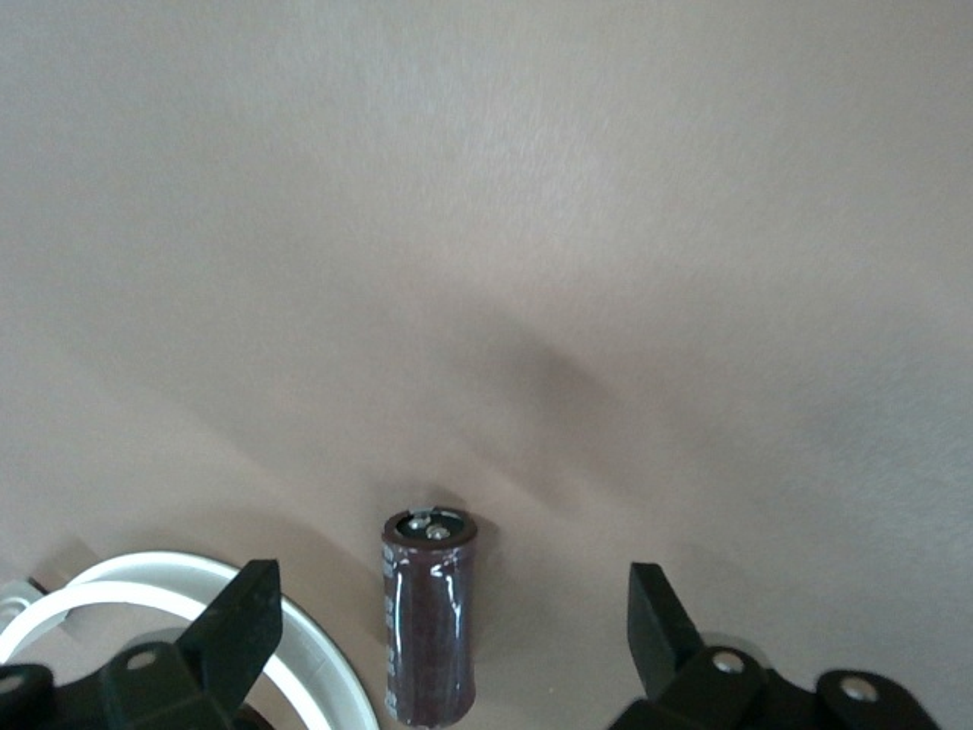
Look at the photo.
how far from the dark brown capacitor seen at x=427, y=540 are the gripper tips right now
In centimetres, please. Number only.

1.8

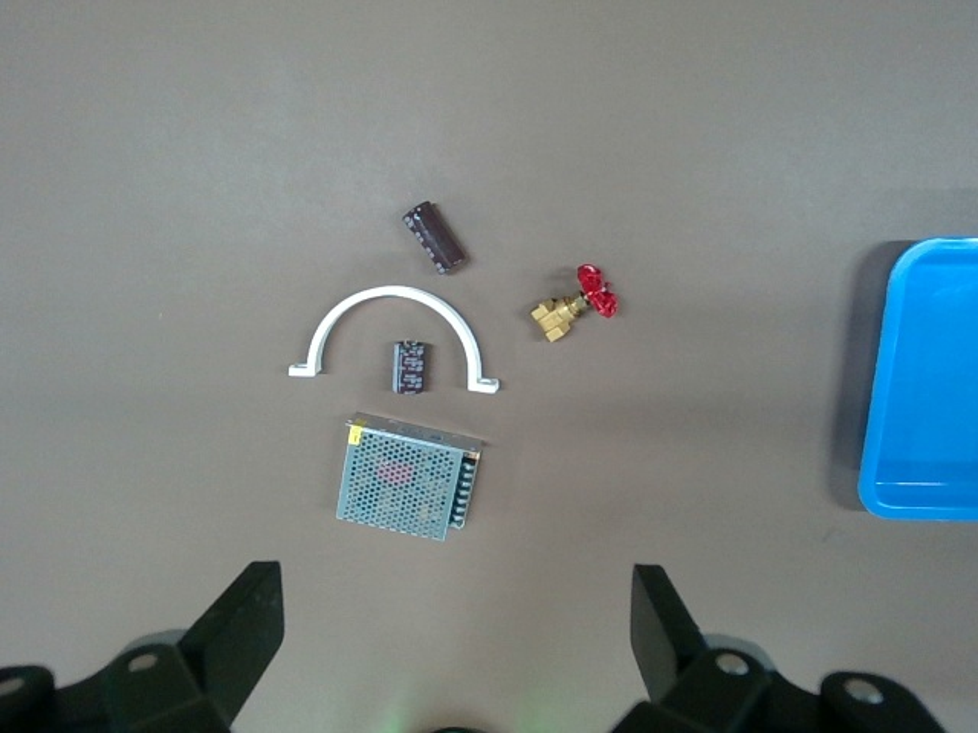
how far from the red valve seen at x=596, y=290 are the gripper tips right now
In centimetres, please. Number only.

38.5

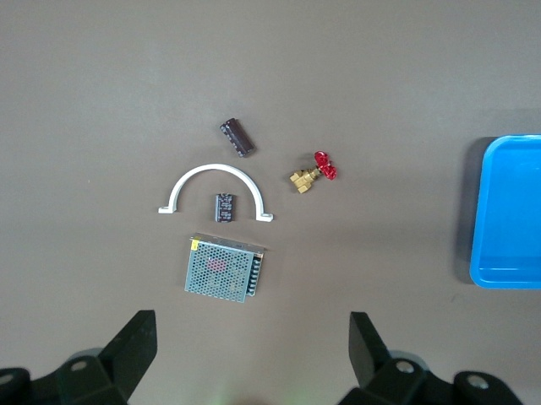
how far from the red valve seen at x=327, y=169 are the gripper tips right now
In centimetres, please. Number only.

39.0

